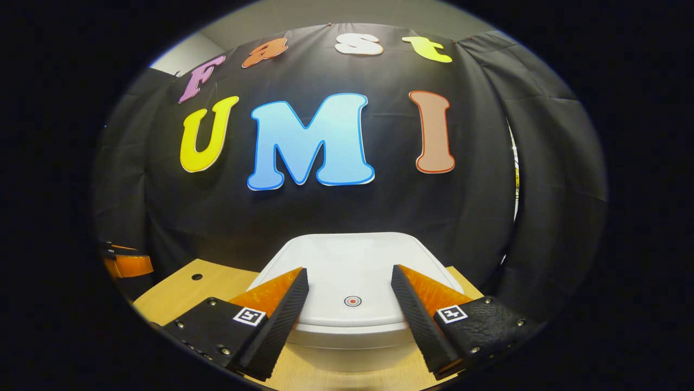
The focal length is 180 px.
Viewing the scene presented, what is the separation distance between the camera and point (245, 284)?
452 mm

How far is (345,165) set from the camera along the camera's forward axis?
0.426 m

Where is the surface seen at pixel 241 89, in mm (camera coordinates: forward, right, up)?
(399, -379, 447)

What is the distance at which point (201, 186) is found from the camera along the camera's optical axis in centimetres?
44.6

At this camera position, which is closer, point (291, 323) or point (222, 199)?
point (291, 323)

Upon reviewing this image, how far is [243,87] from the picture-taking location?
39.8 centimetres

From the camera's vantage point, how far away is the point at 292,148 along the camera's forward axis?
0.420m

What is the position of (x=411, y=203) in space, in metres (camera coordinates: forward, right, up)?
(0.475, 0.184, -0.011)

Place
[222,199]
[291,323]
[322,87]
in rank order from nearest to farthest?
[291,323] → [322,87] → [222,199]

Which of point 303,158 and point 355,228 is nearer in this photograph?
point 303,158

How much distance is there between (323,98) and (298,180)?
27.9 cm

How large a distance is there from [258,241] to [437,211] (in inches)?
22.68

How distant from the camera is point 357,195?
17.92 inches

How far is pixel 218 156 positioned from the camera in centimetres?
42.4

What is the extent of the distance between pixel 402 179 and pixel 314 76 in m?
0.456

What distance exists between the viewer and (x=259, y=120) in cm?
41.1

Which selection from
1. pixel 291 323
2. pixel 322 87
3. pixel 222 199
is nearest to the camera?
pixel 291 323

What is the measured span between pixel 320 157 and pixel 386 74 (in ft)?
1.277

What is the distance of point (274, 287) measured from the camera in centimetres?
10.4

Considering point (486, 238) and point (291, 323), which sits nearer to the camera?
point (291, 323)

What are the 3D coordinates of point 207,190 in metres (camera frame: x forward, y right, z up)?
(0.449, -0.483, 0.040)

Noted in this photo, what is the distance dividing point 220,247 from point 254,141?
456mm

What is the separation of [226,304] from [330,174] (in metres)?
0.395
